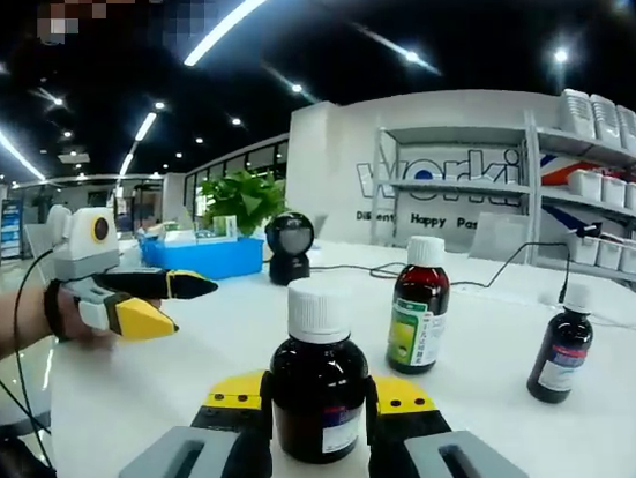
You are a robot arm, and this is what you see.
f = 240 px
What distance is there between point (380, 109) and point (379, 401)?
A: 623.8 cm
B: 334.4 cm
B
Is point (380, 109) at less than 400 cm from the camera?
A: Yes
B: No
A
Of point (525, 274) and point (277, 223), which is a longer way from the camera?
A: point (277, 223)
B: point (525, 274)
B
